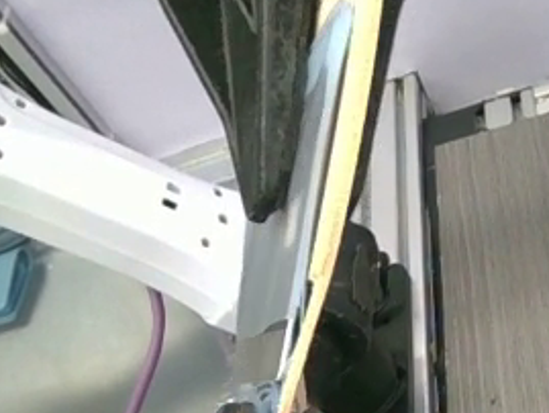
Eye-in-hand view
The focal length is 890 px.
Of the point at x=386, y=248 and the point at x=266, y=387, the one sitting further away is the point at x=386, y=248.
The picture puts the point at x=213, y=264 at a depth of 44.6 centimeters.
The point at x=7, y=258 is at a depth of 84.6 centimeters.
